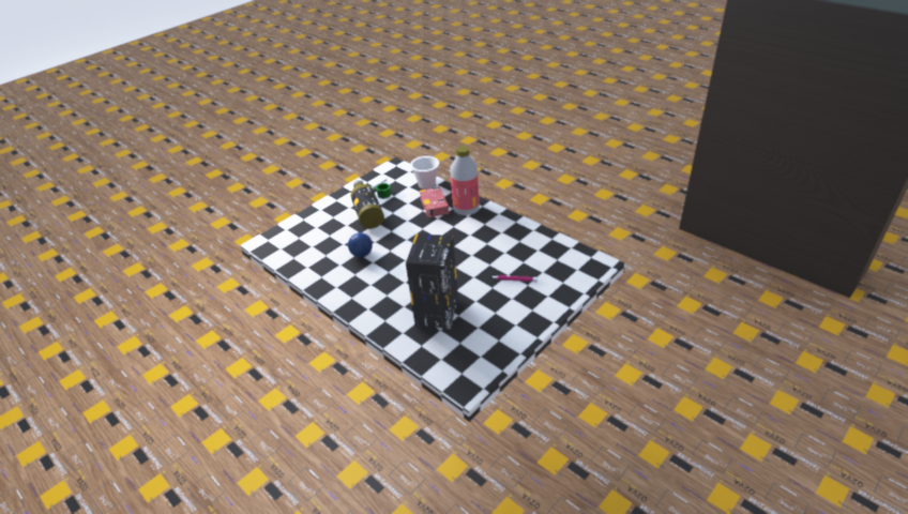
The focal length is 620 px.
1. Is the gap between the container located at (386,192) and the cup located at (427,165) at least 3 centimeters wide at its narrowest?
Yep
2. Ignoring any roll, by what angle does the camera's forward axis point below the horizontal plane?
40 deg
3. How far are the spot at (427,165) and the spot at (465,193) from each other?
20 centimeters
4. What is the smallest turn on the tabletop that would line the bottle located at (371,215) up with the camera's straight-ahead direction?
15 deg
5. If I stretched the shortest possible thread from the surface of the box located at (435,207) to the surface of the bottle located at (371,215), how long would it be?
10 centimeters
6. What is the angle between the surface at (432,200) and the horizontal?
0 deg
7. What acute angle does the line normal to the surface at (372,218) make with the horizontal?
0 deg
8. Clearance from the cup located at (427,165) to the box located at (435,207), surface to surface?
3 centimeters
